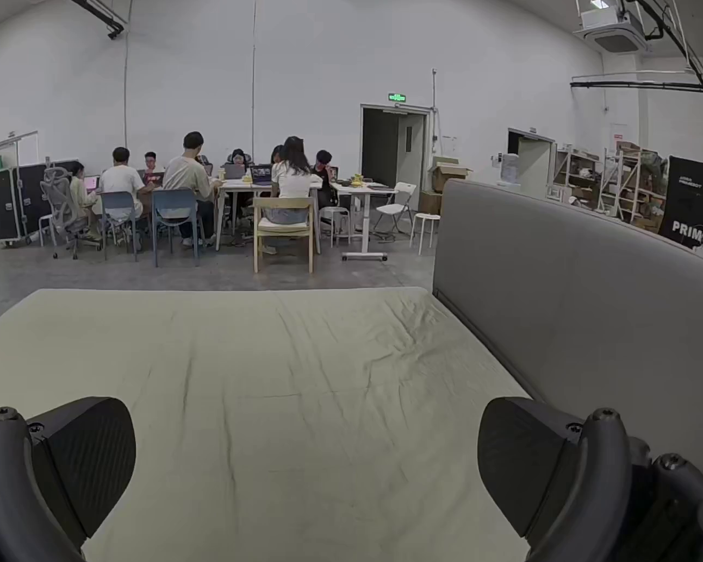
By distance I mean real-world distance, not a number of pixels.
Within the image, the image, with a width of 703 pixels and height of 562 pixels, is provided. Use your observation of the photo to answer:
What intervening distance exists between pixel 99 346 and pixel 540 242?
137.3 centimetres

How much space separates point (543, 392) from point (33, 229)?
616.5 cm

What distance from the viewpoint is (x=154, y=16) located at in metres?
3.553

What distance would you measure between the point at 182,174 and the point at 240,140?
2928 mm

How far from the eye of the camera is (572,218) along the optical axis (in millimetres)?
625

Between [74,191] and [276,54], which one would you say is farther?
[276,54]

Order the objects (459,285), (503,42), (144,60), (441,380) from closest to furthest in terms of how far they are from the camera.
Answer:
(441,380) < (459,285) < (144,60) < (503,42)

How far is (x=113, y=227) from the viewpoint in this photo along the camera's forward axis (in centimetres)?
306.7

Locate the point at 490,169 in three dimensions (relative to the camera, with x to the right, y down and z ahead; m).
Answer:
(3.382, -2.569, 6.658)

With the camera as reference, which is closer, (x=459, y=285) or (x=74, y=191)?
(x=459, y=285)

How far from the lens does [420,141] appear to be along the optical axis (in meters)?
6.213

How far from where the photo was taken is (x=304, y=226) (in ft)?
9.310

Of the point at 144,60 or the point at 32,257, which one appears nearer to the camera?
the point at 32,257

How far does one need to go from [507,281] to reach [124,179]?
3.498 meters

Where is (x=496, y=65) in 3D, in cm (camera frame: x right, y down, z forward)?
(364.1, -490.8, 567.4)

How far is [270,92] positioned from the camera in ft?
15.992

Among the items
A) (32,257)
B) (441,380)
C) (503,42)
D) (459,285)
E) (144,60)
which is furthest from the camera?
(503,42)

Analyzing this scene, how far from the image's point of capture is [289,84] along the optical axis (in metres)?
4.908

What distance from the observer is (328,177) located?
3653 mm

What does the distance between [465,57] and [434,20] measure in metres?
1.056

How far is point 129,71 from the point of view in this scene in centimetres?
389.6

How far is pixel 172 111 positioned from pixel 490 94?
6.888 metres

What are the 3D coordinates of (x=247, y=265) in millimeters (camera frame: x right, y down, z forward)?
(-1056, -148, 3012)
